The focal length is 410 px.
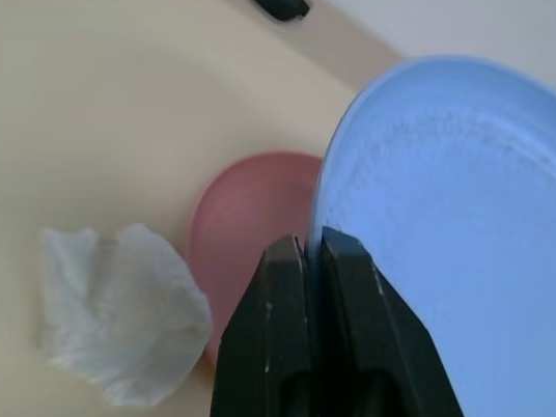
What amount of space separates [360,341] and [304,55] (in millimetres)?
434

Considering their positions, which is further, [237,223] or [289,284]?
[237,223]

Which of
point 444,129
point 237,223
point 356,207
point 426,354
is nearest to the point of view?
point 426,354

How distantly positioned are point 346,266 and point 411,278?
0.060 metres

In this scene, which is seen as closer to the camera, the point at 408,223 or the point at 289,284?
the point at 289,284

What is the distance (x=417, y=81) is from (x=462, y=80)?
24 millimetres

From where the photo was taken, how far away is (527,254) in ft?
0.523

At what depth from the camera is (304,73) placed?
42.6 cm

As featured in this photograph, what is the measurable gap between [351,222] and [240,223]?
126 millimetres

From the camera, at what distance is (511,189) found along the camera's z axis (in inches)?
6.66

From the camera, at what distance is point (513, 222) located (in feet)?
0.534

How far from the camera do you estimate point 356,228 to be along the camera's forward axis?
0.122 metres

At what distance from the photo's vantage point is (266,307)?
6.7cm

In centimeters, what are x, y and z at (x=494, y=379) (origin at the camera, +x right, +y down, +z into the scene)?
(6.6, 5.2, 12.3)

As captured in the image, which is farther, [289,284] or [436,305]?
[436,305]

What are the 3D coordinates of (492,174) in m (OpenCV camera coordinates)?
(0.086, -0.014, 0.166)

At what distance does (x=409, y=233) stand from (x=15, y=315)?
156 mm

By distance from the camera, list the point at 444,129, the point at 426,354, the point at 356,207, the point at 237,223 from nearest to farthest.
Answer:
the point at 426,354, the point at 356,207, the point at 444,129, the point at 237,223

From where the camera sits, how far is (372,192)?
0.431 feet

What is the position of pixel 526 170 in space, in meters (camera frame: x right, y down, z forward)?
(0.105, -0.016, 0.176)

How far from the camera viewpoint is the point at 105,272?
6.21 inches

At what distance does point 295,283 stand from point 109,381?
121 millimetres

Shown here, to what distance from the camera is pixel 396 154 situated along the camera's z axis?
0.467ft
